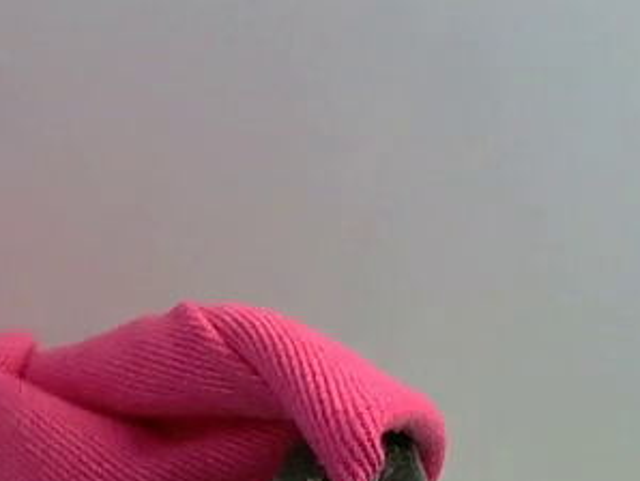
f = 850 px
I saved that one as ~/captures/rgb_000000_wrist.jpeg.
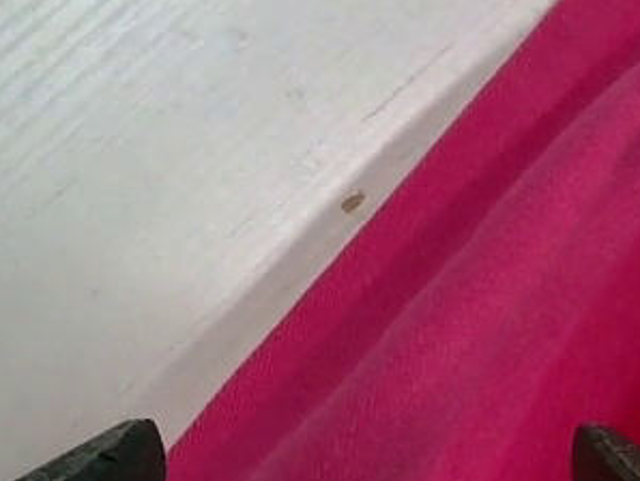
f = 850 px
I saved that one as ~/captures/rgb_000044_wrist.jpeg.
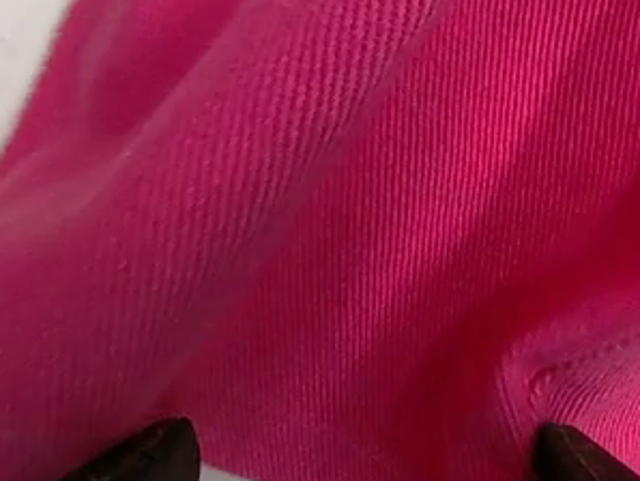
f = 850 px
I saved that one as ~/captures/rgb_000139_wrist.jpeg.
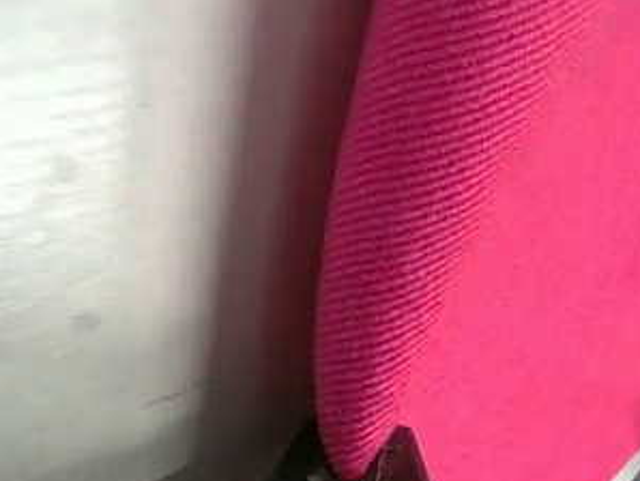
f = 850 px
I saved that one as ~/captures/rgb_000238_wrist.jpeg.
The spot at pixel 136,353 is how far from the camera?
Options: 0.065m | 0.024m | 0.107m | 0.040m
0.107m
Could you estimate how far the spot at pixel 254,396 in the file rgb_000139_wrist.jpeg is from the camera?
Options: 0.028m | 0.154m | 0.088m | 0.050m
0.154m
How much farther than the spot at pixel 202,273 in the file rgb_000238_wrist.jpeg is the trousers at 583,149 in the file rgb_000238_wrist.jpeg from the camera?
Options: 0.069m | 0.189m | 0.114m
0.069m
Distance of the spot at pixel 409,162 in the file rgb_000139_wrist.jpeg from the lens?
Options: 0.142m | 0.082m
0.142m
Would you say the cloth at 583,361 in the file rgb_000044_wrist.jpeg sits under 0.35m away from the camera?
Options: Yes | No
Yes
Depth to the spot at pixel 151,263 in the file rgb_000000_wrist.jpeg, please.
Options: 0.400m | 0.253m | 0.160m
0.400m
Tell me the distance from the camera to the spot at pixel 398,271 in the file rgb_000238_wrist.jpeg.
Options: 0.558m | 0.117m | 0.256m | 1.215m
0.117m
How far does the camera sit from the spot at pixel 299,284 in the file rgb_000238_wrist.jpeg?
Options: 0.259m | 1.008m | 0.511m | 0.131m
0.131m
